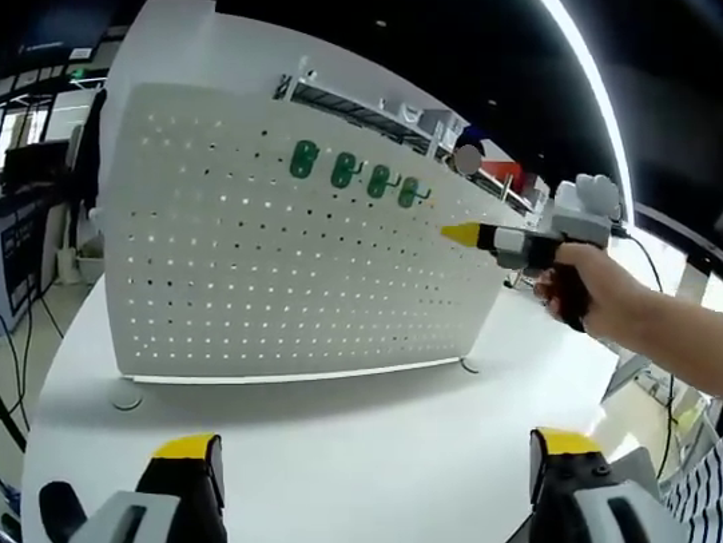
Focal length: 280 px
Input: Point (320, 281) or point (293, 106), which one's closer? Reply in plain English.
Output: Point (293, 106) sits closer.
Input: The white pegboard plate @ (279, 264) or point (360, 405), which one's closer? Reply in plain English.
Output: The white pegboard plate @ (279, 264) sits closer.
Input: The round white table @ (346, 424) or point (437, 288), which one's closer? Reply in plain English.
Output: The round white table @ (346, 424) sits closer.
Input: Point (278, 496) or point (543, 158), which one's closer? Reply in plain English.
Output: Point (278, 496) sits closer.
